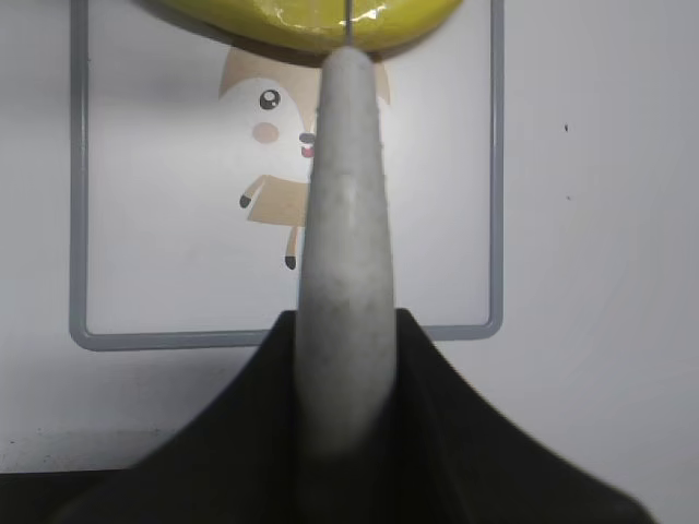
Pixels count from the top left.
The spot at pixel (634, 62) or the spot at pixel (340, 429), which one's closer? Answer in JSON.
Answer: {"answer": "spot at pixel (340, 429)"}
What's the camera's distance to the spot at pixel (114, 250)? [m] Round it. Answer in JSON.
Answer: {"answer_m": 0.27}
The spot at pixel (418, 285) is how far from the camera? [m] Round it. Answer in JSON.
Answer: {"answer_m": 0.29}
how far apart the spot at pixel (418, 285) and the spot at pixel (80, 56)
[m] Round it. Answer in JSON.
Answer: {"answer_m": 0.21}
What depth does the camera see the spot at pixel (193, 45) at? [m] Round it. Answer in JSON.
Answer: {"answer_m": 0.27}
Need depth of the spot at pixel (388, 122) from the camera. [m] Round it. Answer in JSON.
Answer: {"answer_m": 0.29}
